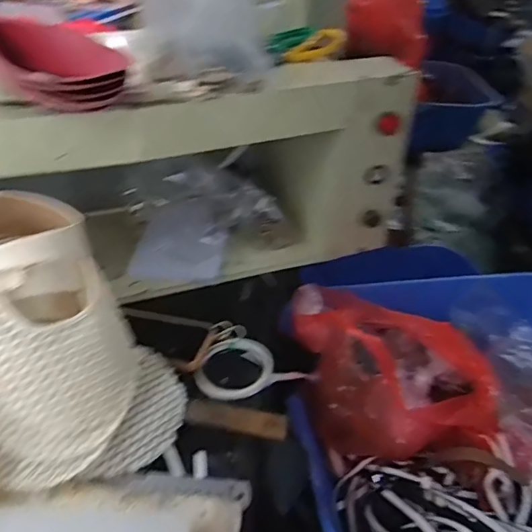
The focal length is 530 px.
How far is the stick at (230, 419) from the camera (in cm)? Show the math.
Endpoints: (186, 409), (287, 429)
Actual span ≈ 10.8 cm
Span in the image = √((287 − 186)² + (429 − 409)²) = 103 px
Distance from the camera = focal length × actual span ÷ span in the image = 530 × 10.8 ÷ 103 = 55.6 cm
